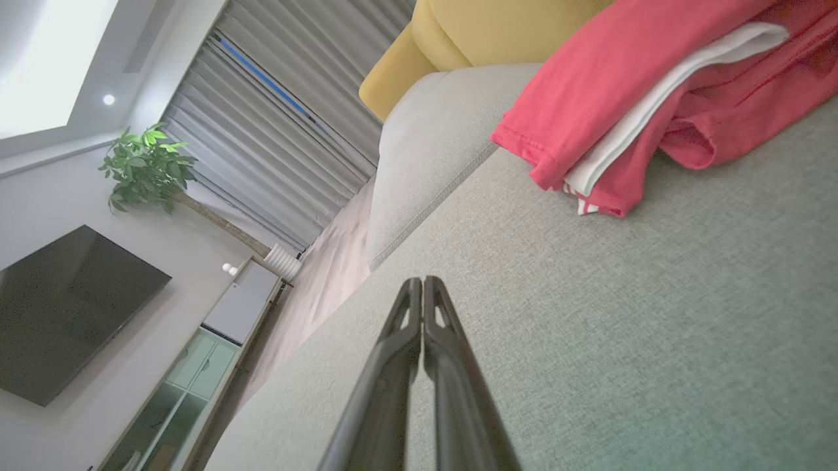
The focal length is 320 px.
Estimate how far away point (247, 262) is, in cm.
289.6
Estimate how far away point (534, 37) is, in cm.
62.8
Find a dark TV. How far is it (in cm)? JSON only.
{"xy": [59, 307], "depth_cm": 184.0}
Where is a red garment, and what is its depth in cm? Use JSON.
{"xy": [655, 84], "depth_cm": 16.4}
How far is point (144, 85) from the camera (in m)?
3.087
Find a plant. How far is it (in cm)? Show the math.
Pixel: (146, 163)
Edges: (120, 210), (169, 139)
Size in pixels = sqrt((169 - 120)**2 + (210 - 139)**2) = 86 px
Physical size ~ 77.0 cm
Distance = focal length * physical size / size in pixels = 320 * 77.0 / 86 = 286.5 cm
